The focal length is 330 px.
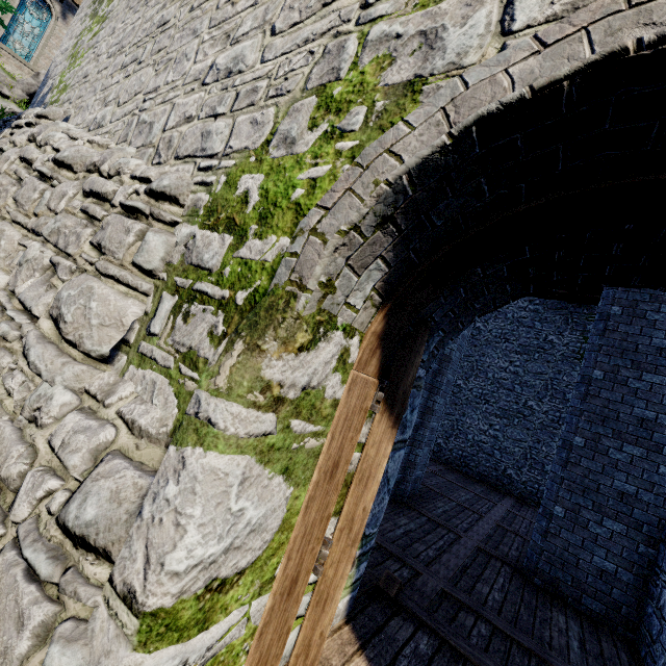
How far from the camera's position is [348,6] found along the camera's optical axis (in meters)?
2.41

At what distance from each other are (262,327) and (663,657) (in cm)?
749

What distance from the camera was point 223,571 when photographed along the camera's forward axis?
1.68 meters

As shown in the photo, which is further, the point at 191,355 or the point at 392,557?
the point at 392,557

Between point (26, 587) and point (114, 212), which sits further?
point (114, 212)

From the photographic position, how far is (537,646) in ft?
15.2

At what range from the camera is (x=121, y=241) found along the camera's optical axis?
2877 mm

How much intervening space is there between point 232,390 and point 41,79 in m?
25.2

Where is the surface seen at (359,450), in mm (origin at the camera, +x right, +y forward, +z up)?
(203, 2549, -896)

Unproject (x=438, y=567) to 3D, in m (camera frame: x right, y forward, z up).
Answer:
(1.86, 5.87, -4.13)

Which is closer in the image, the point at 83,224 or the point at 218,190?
the point at 218,190

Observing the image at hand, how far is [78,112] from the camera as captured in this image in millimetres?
6383

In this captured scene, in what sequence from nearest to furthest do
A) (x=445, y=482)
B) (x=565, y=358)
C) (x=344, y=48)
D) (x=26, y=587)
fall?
(x=26, y=587) < (x=344, y=48) < (x=445, y=482) < (x=565, y=358)

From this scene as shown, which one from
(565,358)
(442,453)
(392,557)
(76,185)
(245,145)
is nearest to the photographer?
(245,145)

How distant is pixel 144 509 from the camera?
5.44ft

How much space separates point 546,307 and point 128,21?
753 inches

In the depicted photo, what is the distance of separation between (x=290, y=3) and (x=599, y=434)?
28.6ft

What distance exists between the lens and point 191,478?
1539 millimetres

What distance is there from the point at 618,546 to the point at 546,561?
51.4 inches

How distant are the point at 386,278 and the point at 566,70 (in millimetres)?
1186

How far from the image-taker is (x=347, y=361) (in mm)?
2133

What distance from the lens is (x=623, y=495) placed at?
646 centimetres

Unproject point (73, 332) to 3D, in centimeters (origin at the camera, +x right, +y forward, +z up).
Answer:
(-208, 267, 0)
